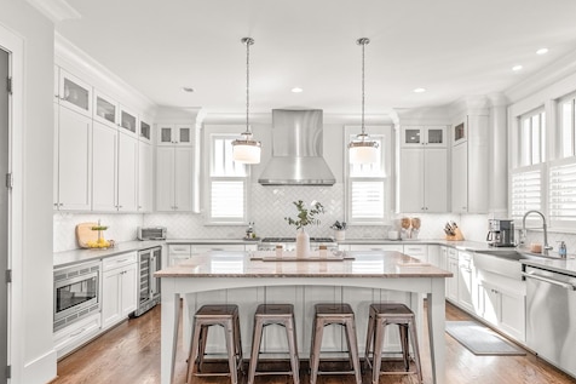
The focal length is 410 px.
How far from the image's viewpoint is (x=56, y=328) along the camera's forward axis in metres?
3.50

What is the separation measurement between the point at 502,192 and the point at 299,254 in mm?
3420

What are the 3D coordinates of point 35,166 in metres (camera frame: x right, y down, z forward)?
(-1.83, -0.18, 3.08)

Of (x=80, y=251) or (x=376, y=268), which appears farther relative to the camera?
(x=80, y=251)

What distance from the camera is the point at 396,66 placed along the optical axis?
4671 millimetres

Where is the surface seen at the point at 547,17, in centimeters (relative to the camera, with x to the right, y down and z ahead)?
(219, -146, 348)

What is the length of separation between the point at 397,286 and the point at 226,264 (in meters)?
1.38

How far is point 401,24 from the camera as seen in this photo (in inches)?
145

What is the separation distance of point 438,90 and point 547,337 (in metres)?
3.40

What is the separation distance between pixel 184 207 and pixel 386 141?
11.3 feet

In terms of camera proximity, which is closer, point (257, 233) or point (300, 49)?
point (300, 49)

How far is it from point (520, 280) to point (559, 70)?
2330mm

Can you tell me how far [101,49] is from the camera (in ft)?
14.1

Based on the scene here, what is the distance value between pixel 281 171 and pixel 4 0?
13.3ft

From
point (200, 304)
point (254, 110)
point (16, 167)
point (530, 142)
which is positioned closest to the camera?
point (16, 167)

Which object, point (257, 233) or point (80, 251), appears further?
point (257, 233)

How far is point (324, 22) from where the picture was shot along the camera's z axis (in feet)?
12.0

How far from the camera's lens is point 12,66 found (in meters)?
2.91

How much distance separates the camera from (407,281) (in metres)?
2.95

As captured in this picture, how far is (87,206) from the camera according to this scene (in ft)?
15.1

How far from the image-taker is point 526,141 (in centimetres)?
539

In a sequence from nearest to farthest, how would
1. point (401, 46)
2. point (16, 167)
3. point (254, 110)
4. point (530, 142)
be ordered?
point (16, 167), point (401, 46), point (530, 142), point (254, 110)

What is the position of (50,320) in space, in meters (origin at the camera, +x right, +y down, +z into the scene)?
(-1.85, 1.01, 3.23)
